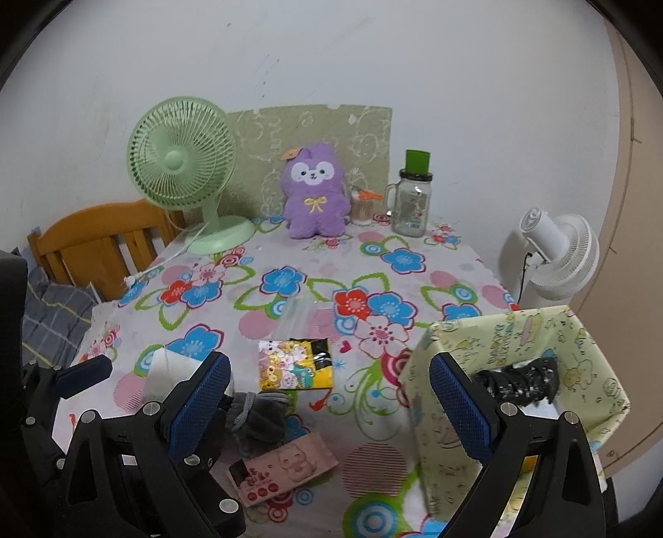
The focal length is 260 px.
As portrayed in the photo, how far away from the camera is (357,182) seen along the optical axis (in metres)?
0.604

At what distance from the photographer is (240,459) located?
177 mm

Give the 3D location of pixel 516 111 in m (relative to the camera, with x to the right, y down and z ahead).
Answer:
(0.532, -0.490, 0.452)

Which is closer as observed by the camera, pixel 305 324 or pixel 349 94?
pixel 305 324

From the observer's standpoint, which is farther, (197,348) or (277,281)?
(277,281)

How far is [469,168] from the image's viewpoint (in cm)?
57.1

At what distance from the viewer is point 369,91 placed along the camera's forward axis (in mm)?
465

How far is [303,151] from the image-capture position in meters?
0.523

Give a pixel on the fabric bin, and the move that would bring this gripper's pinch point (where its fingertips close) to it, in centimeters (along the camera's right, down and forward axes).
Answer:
(522, 339), offset (20.0, 2.2, 7.6)

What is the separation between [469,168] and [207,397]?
743mm

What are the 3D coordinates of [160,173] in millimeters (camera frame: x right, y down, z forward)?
(-291, -190, 339)

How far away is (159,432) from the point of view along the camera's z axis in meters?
0.058

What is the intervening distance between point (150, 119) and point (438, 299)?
1.854ft

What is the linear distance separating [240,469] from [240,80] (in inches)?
27.59

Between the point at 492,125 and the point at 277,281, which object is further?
the point at 492,125

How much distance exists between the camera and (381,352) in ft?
0.950

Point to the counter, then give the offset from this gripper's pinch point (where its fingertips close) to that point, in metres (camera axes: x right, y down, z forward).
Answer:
(290, 257), offset (-0.073, -0.085, 0.339)

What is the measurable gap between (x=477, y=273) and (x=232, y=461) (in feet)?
1.555

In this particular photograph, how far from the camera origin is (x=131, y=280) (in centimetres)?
39.8
